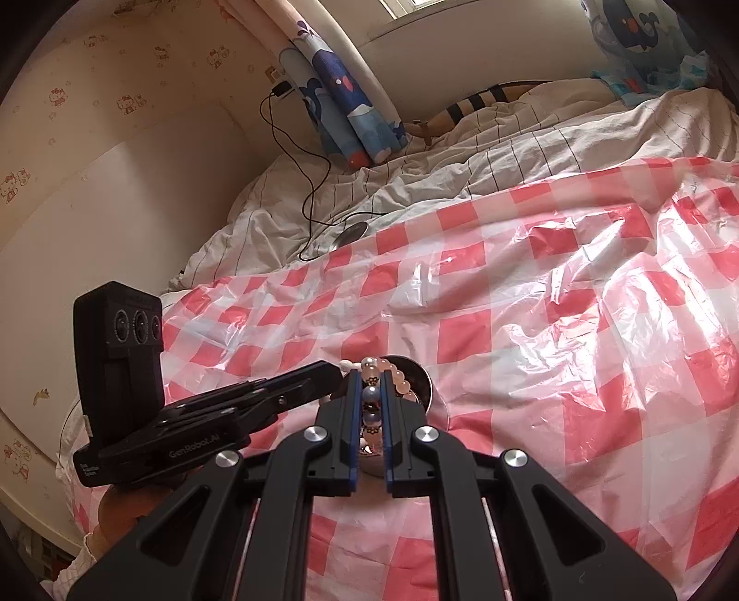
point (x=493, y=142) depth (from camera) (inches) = 19.7
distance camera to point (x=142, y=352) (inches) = 5.2
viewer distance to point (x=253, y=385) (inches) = 6.9
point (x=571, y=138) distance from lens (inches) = 13.4
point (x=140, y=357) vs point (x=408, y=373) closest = point (x=140, y=357)
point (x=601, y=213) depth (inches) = 9.5
